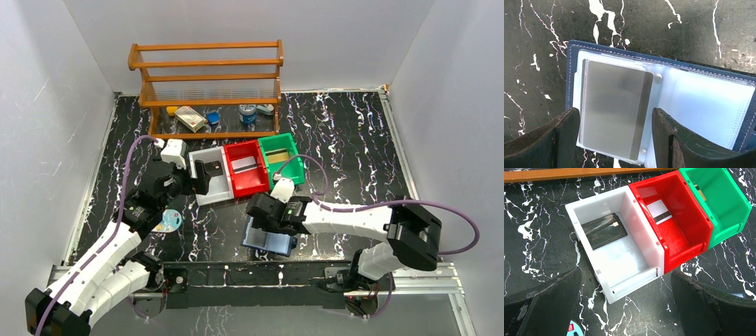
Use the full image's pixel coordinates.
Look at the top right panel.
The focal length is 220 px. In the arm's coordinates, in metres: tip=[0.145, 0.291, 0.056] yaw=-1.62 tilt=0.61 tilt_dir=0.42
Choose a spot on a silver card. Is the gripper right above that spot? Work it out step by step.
Silver card: pixel (613, 107)
Going straight down, the gripper lands at: (626, 96)
Gap right in the picture ≈ -0.012 m
Gap up in the picture ≈ -0.012 m
Picture right, in the arm's axes = (cos(yaw), sin(yaw)) = (cos(-1.62), sin(-1.62)) = (-0.049, -0.999)
Picture up, in the arm's axes = (-sin(yaw), cos(yaw)) = (0.999, -0.049)
Move = gap right · picture right + gap up · picture up = -0.012 · (-0.049, -0.999) + (-0.012) · (0.999, -0.049) = (-0.011, 0.013) m
Target = tip + move = (0.145, 0.291) + (-0.011, 0.013) = (0.134, 0.304) m
Length of the move = √((-0.011)² + 0.013²) = 0.017 m
Lined up (within 0.02 m)? 0.017 < 0.02, so yes
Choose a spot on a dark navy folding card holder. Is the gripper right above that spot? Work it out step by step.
Dark navy folding card holder: pixel (713, 105)
Going straight down, the gripper lands at: (626, 96)
Gap right in the picture ≈ 0.066 m
Gap up in the picture ≈ -0.001 m
Picture right, in the arm's axes = (cos(yaw), sin(yaw)) = (cos(-1.62), sin(-1.62)) = (-0.049, -0.999)
Picture up, in the arm's axes = (-sin(yaw), cos(yaw)) = (0.999, -0.049)
Move = gap right · picture right + gap up · picture up = 0.066 · (-0.049, -0.999) + (-0.001) · (0.999, -0.049) = (-0.004, -0.066) m
Target = tip + move = (0.145, 0.291) + (-0.004, -0.066) = (0.141, 0.225) m
Length of the move = √((-0.004)² + (-0.066)²) = 0.066 m
Lined up (within 0.02 m)? 0.066 ≥ 0.02, so no
